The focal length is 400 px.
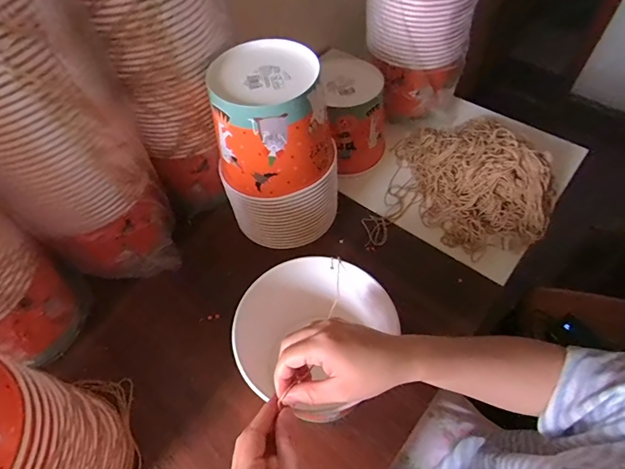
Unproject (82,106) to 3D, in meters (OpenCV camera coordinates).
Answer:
(-0.225, -0.125, 0.387)

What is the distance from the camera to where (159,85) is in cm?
45.9

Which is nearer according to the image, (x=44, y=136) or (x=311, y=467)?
(x=44, y=136)

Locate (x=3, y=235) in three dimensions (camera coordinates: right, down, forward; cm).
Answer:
(-32.8, 0.1, 42.1)

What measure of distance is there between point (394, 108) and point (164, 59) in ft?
1.416

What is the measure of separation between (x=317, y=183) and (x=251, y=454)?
1.113 feet

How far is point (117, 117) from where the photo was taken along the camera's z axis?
0.439 m

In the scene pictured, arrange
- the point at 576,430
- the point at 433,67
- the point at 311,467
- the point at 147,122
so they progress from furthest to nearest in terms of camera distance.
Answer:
the point at 433,67 > the point at 147,122 > the point at 311,467 > the point at 576,430

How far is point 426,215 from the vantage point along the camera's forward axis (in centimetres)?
64.5

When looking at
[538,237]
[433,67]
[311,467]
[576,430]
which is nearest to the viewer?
[576,430]

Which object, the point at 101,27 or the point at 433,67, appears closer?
the point at 101,27

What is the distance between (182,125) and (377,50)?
352 millimetres

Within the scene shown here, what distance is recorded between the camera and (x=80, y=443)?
382 mm

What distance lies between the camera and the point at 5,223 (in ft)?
1.393

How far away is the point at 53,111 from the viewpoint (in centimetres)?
37.2

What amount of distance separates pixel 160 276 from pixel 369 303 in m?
0.329

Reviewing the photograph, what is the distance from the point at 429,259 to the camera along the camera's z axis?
2.006ft

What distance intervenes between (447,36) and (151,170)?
0.491m

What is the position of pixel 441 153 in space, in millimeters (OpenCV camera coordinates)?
(221, -138, 677)

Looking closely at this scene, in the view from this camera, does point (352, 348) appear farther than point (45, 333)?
No

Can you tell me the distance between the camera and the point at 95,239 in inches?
19.85

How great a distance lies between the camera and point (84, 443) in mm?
388

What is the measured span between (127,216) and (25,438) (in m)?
0.283
